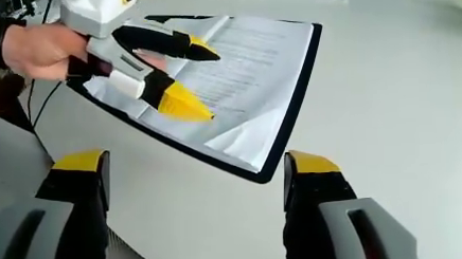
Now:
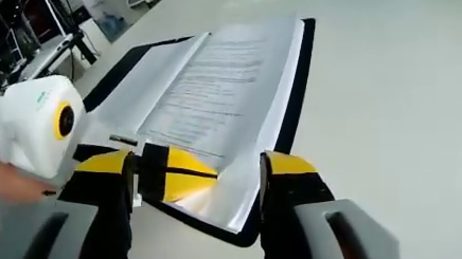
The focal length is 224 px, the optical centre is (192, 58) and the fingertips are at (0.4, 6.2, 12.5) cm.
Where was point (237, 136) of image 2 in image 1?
[257, 101]
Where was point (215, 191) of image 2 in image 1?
[240, 139]
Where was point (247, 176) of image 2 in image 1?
[266, 132]
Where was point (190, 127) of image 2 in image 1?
[216, 90]
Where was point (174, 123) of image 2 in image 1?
[201, 85]
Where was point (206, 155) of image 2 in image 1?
[230, 111]
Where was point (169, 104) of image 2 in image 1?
[196, 69]
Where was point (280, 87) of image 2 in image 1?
[291, 73]
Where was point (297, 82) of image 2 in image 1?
[303, 73]
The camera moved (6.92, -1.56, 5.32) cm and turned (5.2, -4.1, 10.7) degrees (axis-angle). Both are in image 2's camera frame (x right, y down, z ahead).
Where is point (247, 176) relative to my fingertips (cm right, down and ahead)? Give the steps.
Same point in image 1: (266, 132)
Lens distortion: noticeable, but triangulation still works here
Without the rotation = (266, 132) rotated by (-5.2, 4.1, -10.7) degrees = (302, 140)
Shift in x = 302 - 247 = 55 px
Pixels from centre = 302 - 192 = 110 px
Depth = (focal length * move right - pixels from centre * move ahead) / shift = (224 * 6.92 - 110 * 5.32) / 55 = (1550.08 - 585.2) / 55 = 964.88 / 55 = 17.5 cm
Right of the camera: about 4.9 cm
Down from the camera: about 10.5 cm
From the fingertips = (right, down, depth) - fingertips = (4.9, 10.5, 17.5) - (0.4, 6.2, 12.5) = (4.5, 4.3, 5.0) cm
If I closed now, would that point be between the fingertips? no
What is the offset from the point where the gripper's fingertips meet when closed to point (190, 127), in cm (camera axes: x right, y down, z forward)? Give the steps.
Same point in image 1: (216, 90)
Lens distortion: small
Without the rotation = (216, 90) rotated by (-5.2, 4.1, -10.7) degrees = (240, 105)
Shift in x = 240 - 190 = 50 px
Pixels from centre = 240 - 192 = 48 px
Depth = (focal length * move right - pixels from centre * move ahead) / shift = (224 * 6.92 - 48 * 5.32) / 50 = (1550.08 - 255.36) / 50 = 1294.72 / 50 = 25.9 cm
Right of the camera: about -0.3 cm
Down from the camera: about 8.3 cm
From the fingertips = (right, down, depth) - fingertips = (-0.3, 8.3, 25.9) - (0.4, 6.2, 12.5) = (-0.7, 2.1, 13.4) cm
If I closed now, would that point be between the fingertips? no
